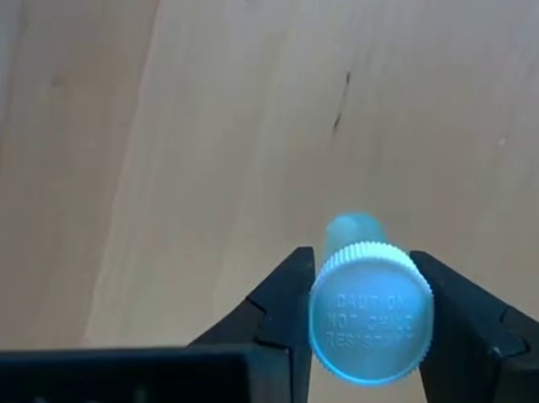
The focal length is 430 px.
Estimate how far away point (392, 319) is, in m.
0.080
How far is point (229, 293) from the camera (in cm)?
16.9
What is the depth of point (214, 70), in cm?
15.6
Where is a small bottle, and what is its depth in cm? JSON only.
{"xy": [370, 302], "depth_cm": 8.0}
